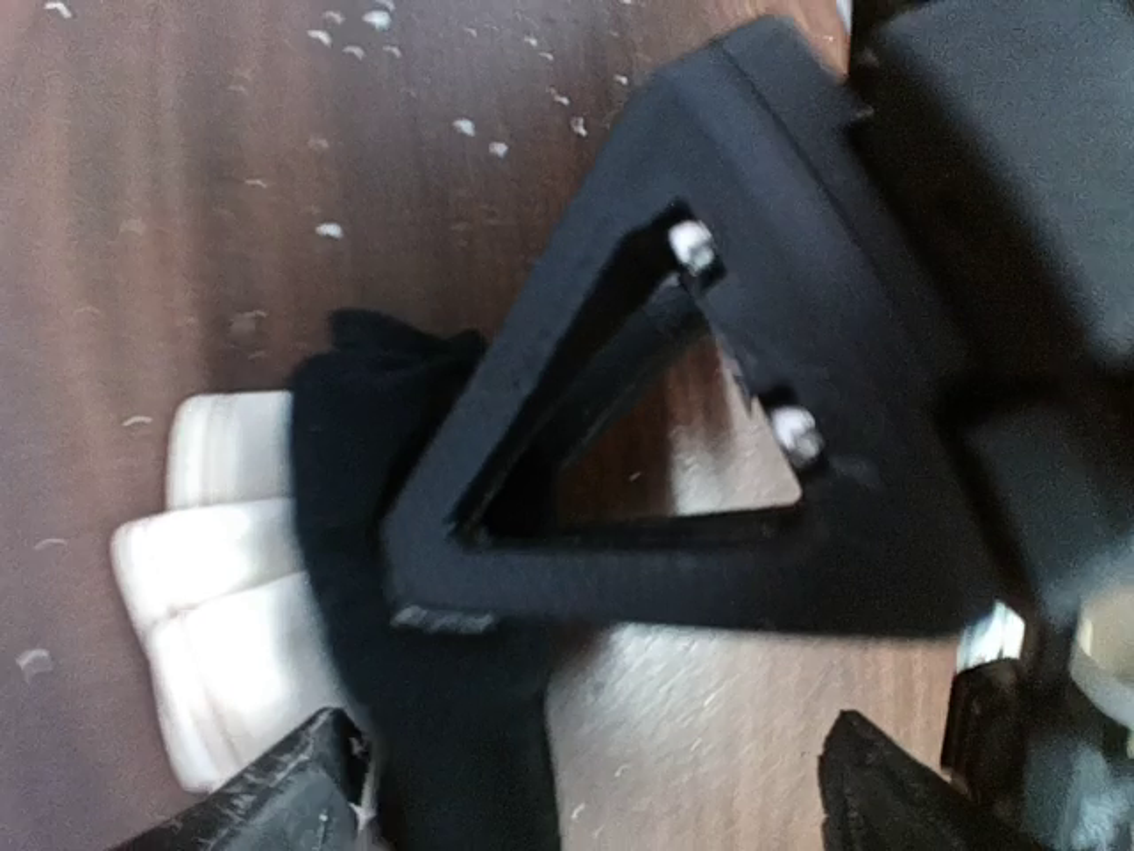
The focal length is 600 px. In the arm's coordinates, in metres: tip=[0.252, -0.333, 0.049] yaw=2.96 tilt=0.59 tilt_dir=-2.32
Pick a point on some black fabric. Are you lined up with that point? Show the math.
Black fabric: pixel (434, 687)
Where the gripper would land: (530, 683)
Gap right in the picture ≈ -0.025 m
Gap up in the picture ≈ 0.014 m
Picture right, in the arm's axes = (cos(yaw), sin(yaw)) = (cos(2.96), sin(2.96)) = (-0.984, 0.181)
Picture up, in the arm's axes = (-sin(yaw), cos(yaw)) = (-0.181, -0.984)
Move = gap right * picture right + gap up * picture up = -0.025 * (-0.984, 0.181) + 0.014 * (-0.181, -0.984) = (0.022, -0.018) m
Target = tip + move = (0.252, -0.333) + (0.022, -0.018) = (0.274, -0.351) m
Length of the move = sqrt(0.022^2 + (-0.018)^2) = 0.028 m
Lined up (within 0.02 m)? 0.028 >= 0.02, so no
